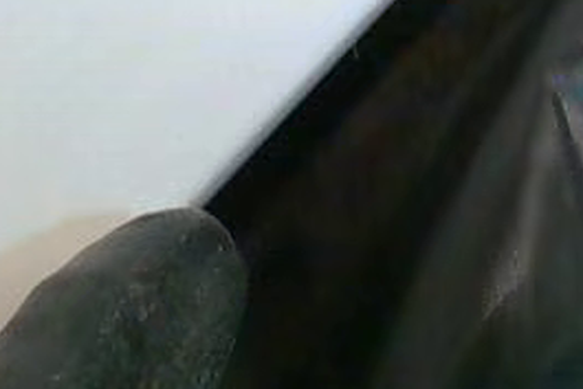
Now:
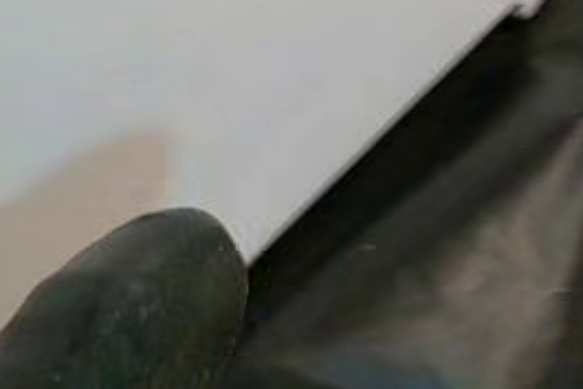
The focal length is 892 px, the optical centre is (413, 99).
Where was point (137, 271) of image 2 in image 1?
on the gripper
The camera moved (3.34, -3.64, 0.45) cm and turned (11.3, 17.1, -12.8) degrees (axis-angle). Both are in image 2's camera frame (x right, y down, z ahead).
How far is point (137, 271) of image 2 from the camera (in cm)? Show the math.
In image 1: it moves with the camera, so can't triangulate
Depth ≈ 7.7 cm
